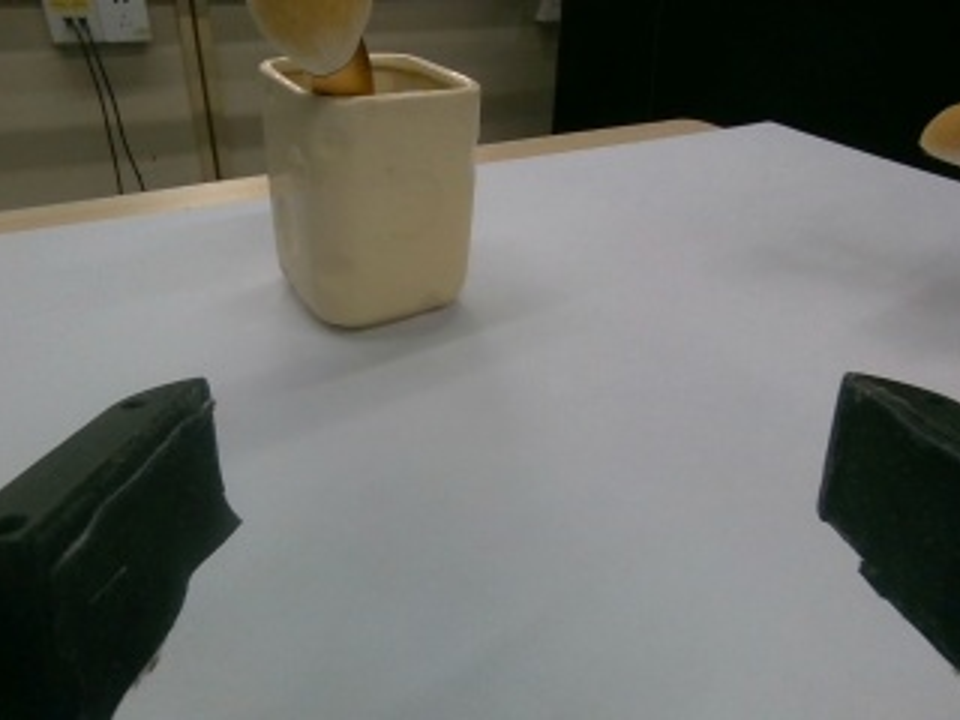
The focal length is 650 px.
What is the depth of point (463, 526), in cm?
22.2
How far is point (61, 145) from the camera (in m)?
1.27
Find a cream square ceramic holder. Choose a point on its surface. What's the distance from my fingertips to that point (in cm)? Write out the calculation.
Where the fingertips would meet: at (512, 403), depth ≈ 11.4 cm
Cream square ceramic holder: at (373, 187), depth ≈ 27.2 cm
Ahead = object depth - fingertip depth = 27.2 - 11.4 = 15.8 cm
Right of the fingertips ≈ -4.5 cm
Down from the fingertips ≈ -8.0 cm
Total distance = √(ahead² + right² + down²) = √(15.8² + (-4.5)² + (-8.0)²) = 18.3 cm
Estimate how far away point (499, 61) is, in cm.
178.7
